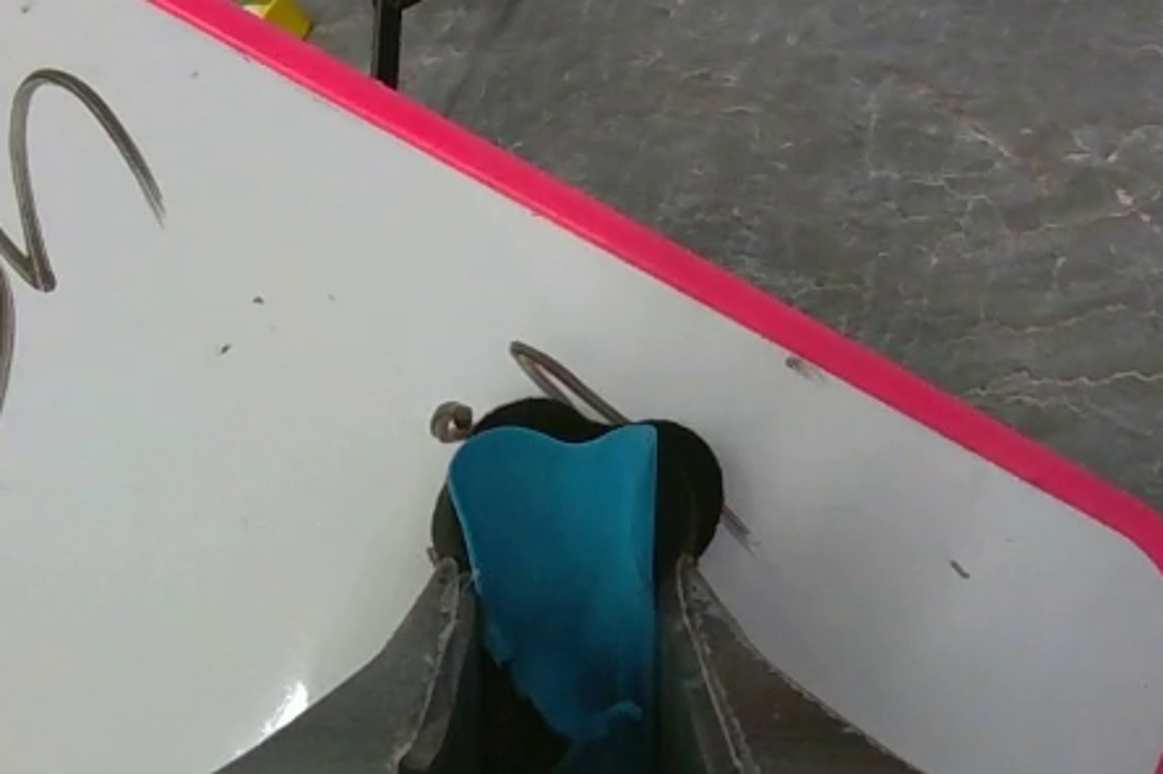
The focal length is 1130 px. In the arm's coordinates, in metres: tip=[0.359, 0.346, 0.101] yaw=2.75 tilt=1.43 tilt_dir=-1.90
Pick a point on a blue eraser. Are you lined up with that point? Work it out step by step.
Blue eraser: pixel (561, 551)
Where the gripper would land if it went straight down: (577, 589)
Gap right in the picture ~ 0.005 m
Gap up in the picture ~ -0.002 m
Picture right, in the arm's axes = (cos(yaw), sin(yaw)) = (cos(2.75), sin(2.75)) = (-0.924, 0.382)
Picture up, in the arm's axes = (-sin(yaw), cos(yaw)) = (-0.382, -0.924)
Move = gap right * picture right + gap up * picture up = 0.005 * (-0.924, 0.382) + (-0.002) * (-0.382, -0.924) = (-0.004, 0.004) m
New position = tip + move = (0.359, 0.346) + (-0.004, 0.004) = (0.355, 0.350) m
Length of the move = sqrt((-0.004)**2 + 0.004**2) = 0.006 m
Lined up (within 0.02 m)? 0.006 < 0.02, so yes
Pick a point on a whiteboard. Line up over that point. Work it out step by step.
Whiteboard: pixel (142, 512)
Where the gripper would land if it went straight down: (577, 589)
Gap right in the picture ~ -0.052 m
Gap up in the picture ~ 0.011 m
Picture right, in the arm's axes = (cos(yaw), sin(yaw)) = (cos(2.75), sin(2.75)) = (-0.924, 0.382)
Picture up, in the arm's axes = (-sin(yaw), cos(yaw)) = (-0.382, -0.924)
Move = gap right * picture right + gap up * picture up = -0.052 * (-0.924, 0.382) + 0.011 * (-0.382, -0.924) = (0.044, -0.030) m
New position = tip + move = (0.359, 0.346) + (0.044, -0.030) = (0.403, 0.316) m
Length of the move = sqrt(0.044**2 + (-0.030)**2) = 0.053 m
Lined up to begin with (within 0.02 m)? 0.053 >= 0.02, so no
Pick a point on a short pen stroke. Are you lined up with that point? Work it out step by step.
Short pen stroke: pixel (567, 376)
Where the gripper would land if it went straight down: (577, 589)
Gap right in the picture ~ 0.000 m
Gap up in the picture ~ 0.031 m
Picture right, in the arm's axes = (cos(yaw), sin(yaw)) = (cos(2.75), sin(2.75)) = (-0.924, 0.382)
Picture up, in the arm's axes = (-sin(yaw), cos(yaw)) = (-0.382, -0.924)
Move = gap right * picture right + gap up * picture up = 0.000 * (-0.924, 0.382) + 0.031 * (-0.382, -0.924) = (-0.012, -0.029) m
New position = tip + move = (0.359, 0.346) + (-0.012, -0.029) = (0.347, 0.317) m
Length of the move = sqrt((-0.012)**2 + (-0.029)**2) = 0.031 m
Lined up (within 0.02 m)? 0.031 >= 0.02, so no
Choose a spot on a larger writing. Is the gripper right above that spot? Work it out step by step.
Larger writing: pixel (3, 329)
Where the gripper would land if it went straight down: (577, 589)
Gap right in the picture ~ -0.065 m
Gap up in the picture ~ 0.033 m
Picture right, in the arm's axes = (cos(yaw), sin(yaw)) = (cos(2.75), sin(2.75)) = (-0.924, 0.382)
Picture up, in the arm's axes = (-sin(yaw), cos(yaw)) = (-0.382, -0.924)
Move = gap right * picture right + gap up * picture up = -0.065 * (-0.924, 0.382) + 0.033 * (-0.382, -0.924) = (0.047, -0.055) m
New position = tip + move = (0.359, 0.346) + (0.047, -0.055) = (0.406, 0.291) m
Length of the move = sqrt(0.047**2 + (-0.055)**2) = 0.072 m
Lined up (within 0.02 m)? 0.072 >= 0.02, so no
